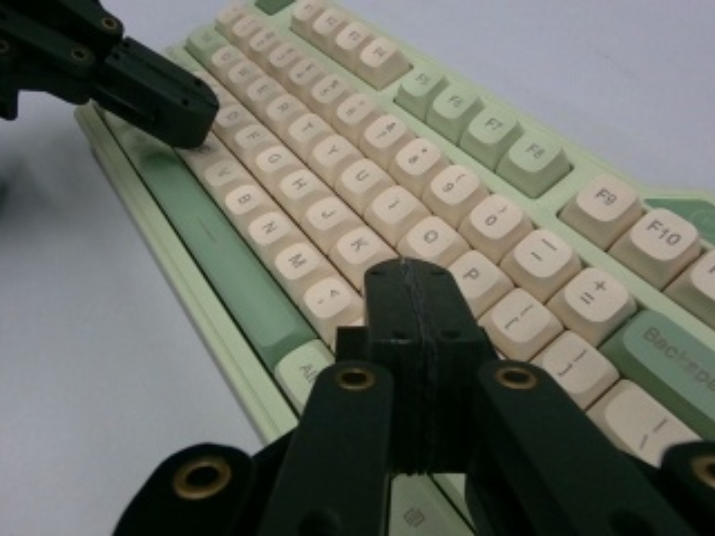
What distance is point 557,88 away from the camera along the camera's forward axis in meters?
0.232

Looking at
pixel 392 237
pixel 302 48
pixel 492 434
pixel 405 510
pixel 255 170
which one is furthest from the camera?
pixel 302 48

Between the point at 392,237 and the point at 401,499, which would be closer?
the point at 401,499

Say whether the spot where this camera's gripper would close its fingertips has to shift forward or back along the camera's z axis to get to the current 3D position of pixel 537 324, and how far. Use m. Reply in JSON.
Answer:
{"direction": "forward", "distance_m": 0.022}

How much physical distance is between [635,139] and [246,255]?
169 millimetres

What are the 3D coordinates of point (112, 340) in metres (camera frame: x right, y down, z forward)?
(-0.096, 0.029, 0.192)

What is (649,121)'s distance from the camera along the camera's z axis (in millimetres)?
210

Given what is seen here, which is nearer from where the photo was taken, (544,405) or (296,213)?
(544,405)

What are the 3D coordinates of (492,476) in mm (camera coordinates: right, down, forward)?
(18, 28, 64)

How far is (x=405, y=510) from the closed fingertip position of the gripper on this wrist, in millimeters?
52

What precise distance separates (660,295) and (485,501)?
0.100 meters

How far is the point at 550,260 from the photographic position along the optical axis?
14.1 centimetres

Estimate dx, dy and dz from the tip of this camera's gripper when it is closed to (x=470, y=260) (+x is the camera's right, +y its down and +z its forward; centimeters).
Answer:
(2.5, -0.9, 3.7)

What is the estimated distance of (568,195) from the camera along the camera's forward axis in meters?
0.159

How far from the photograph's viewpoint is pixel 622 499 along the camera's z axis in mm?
47

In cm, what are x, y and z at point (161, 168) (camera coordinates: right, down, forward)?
(-8.1, -4.2, 20.3)

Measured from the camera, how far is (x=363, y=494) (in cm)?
4.9

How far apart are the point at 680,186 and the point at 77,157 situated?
0.290 metres

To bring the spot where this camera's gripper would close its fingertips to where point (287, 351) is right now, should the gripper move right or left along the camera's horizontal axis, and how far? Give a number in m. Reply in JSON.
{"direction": "left", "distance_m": 0.031}

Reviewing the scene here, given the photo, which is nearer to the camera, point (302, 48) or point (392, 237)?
point (392, 237)

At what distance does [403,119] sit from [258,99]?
2.65 inches

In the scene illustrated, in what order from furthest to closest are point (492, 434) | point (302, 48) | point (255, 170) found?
point (302, 48)
point (255, 170)
point (492, 434)

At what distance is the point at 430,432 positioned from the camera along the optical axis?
7.5cm

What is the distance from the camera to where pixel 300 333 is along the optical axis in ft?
0.490

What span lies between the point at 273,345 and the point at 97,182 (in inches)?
6.38

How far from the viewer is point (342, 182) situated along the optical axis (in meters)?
0.178
